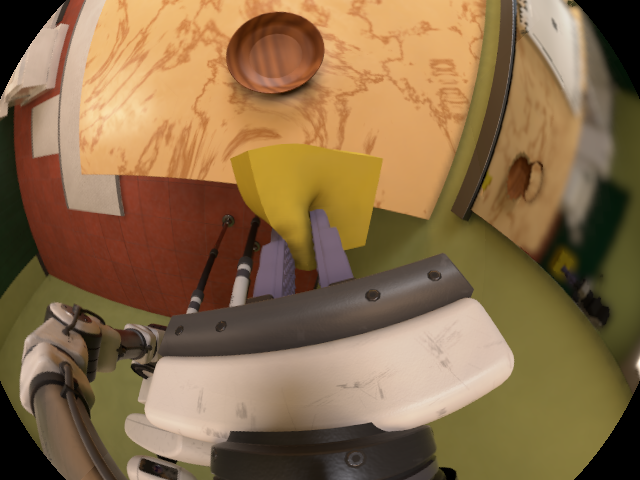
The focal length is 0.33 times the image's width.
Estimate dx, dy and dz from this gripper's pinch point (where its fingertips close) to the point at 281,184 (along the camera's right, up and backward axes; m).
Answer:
(-0.008, 0.021, 0.040)

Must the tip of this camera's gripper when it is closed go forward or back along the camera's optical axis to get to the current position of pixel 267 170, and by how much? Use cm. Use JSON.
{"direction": "back", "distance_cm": 4.7}

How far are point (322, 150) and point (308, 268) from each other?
7.5 cm

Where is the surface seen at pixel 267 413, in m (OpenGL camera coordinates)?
(-0.012, -0.040, -0.036)

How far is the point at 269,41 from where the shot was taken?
0.286 m

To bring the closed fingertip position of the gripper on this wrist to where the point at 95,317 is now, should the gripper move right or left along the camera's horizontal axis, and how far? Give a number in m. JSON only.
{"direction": "left", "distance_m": 0.319}

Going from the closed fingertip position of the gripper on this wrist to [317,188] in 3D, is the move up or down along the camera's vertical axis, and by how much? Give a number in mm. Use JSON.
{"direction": "up", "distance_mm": 24}

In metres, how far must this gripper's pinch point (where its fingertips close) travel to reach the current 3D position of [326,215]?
0.023

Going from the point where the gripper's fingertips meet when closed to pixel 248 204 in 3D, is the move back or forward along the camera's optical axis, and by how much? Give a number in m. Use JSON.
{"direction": "back", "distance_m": 0.027}

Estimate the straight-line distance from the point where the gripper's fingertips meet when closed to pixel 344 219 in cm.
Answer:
3.4

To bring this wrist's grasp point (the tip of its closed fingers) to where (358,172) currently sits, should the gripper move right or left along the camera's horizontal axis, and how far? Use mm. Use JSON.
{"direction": "right", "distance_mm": 41}

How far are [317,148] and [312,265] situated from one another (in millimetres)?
73

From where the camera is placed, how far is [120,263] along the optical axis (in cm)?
144.9

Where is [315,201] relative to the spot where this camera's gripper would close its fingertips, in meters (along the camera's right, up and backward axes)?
(0.010, 0.016, 0.009)

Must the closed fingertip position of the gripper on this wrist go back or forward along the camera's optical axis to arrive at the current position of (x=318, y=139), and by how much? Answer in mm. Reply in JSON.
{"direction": "forward", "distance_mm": 277}

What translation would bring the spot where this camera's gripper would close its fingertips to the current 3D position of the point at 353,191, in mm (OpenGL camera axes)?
(38, 26, -1)

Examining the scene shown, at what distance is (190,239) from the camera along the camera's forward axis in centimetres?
146.0

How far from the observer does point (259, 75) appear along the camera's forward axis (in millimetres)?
326

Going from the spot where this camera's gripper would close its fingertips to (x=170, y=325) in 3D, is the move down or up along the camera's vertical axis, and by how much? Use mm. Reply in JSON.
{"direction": "down", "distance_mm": 44}

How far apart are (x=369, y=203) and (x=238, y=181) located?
0.103 meters
